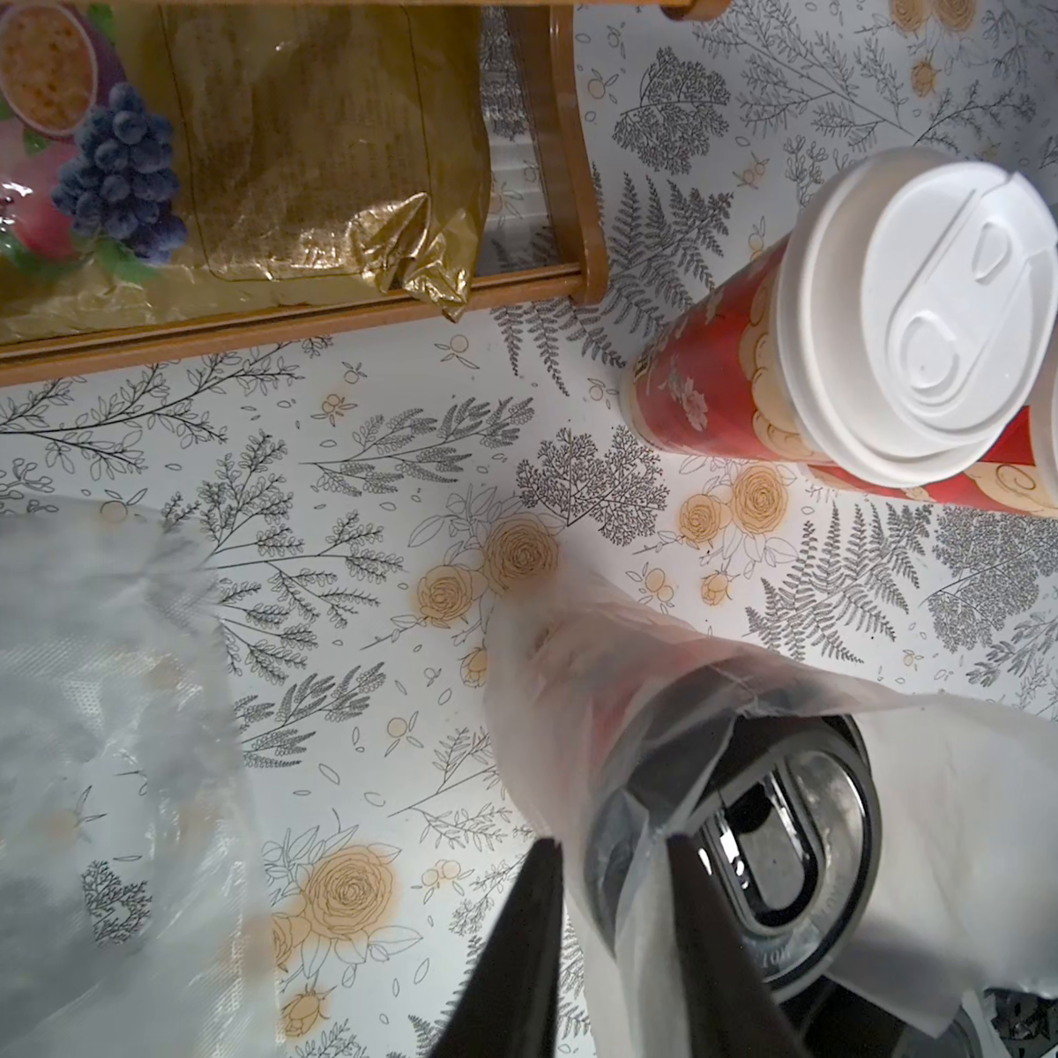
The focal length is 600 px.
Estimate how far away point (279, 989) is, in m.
0.28
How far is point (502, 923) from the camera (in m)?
0.07
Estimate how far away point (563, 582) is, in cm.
31.8
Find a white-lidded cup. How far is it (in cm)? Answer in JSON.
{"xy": [862, 350], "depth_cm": 15.2}
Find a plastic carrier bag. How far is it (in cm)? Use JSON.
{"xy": [4, 887], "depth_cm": 24.2}
